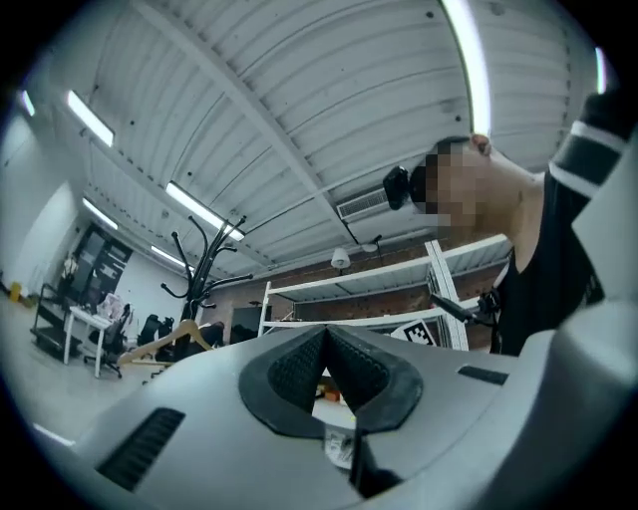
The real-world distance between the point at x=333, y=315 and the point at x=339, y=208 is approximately 1.43 meters.
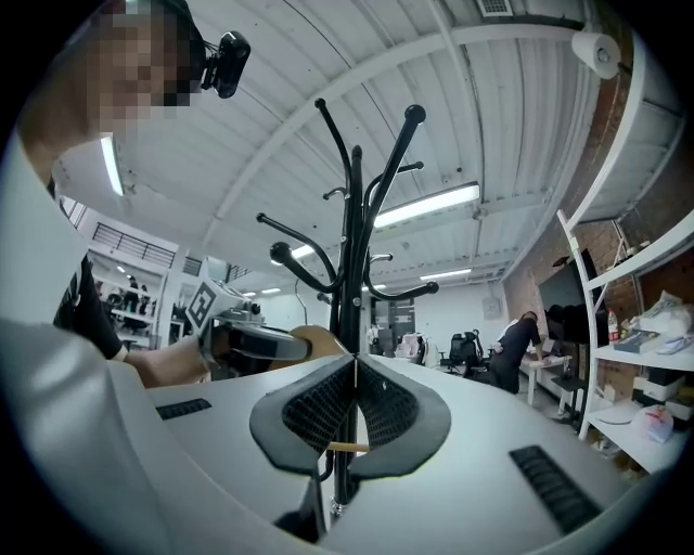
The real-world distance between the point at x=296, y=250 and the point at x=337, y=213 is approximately 0.91 meters.
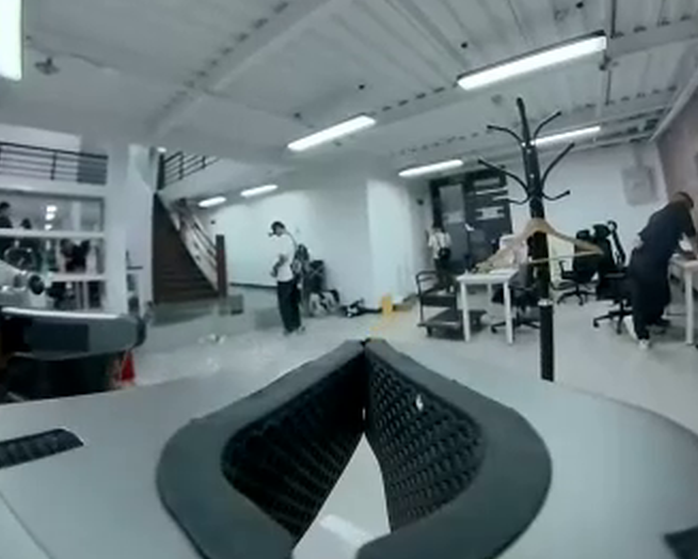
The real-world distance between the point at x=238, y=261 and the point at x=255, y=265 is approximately 0.50 meters.
